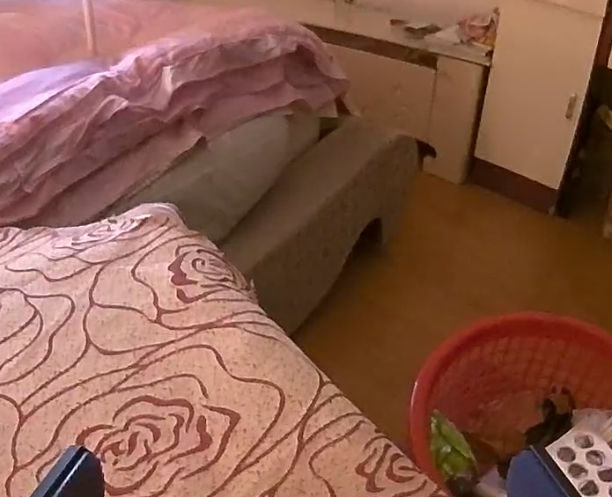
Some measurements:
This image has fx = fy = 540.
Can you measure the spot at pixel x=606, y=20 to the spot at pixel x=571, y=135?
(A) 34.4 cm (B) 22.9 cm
A
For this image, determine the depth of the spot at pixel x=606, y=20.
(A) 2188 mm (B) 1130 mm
B
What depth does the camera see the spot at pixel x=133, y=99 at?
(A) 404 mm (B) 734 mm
B
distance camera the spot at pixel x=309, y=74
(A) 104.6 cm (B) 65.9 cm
A
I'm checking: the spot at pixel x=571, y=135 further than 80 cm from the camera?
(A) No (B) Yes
B
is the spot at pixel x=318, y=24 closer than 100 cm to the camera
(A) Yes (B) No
B
